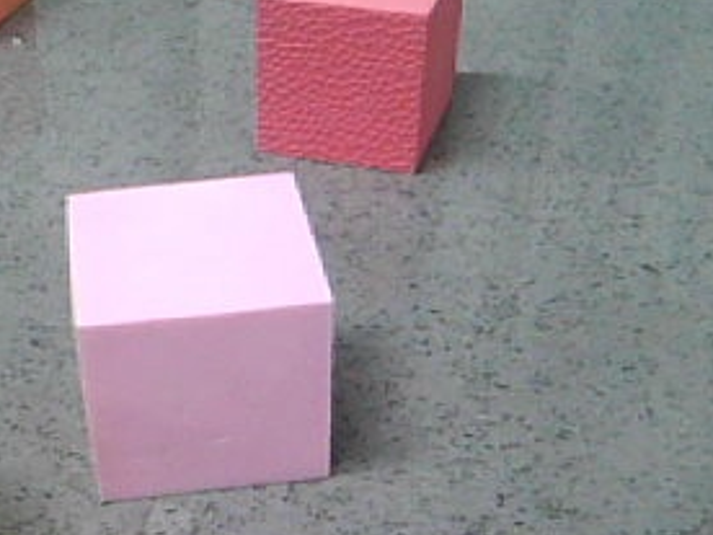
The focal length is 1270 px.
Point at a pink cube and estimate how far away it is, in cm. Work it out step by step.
Pixel: (197, 280)
Opposite edges: (189, 184), (222, 487)
Size in pixels = sqrt((222 - 189)^2 + (487 - 184)^2) = 305 px
Actual size ≈ 8.1 cm
Depth = focal length * actual size / size in pixels = 1270 * 8.1 / 305 = 33.7 cm
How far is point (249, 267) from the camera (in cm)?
31.3
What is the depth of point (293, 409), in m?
0.324
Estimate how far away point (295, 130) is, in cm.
46.1
